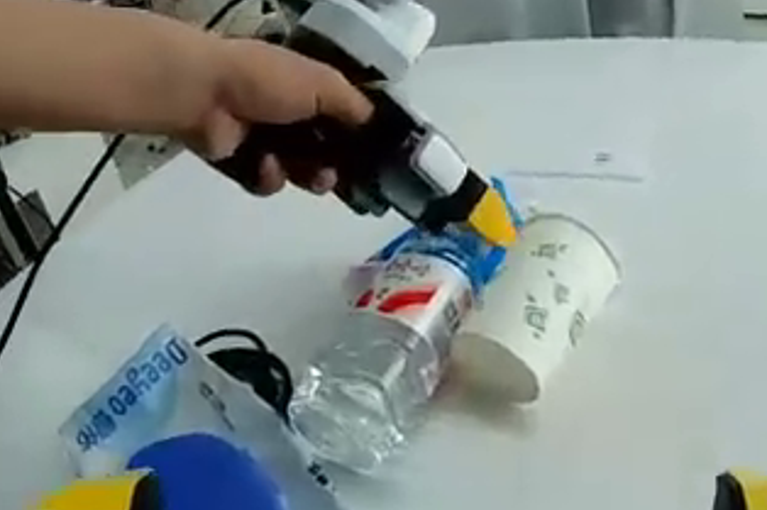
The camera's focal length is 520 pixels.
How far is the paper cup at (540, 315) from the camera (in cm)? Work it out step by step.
Real span ≈ 5.1 cm
Edges: (491, 283), (576, 339)
Span in the image = √((576 − 491)² + (339 − 283)²) = 102 px
Depth = focal length × real span / span in the image = 520 × 5.1 / 102 = 26.0 cm
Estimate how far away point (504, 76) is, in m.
0.81
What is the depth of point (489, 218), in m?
0.30
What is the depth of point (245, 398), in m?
0.25
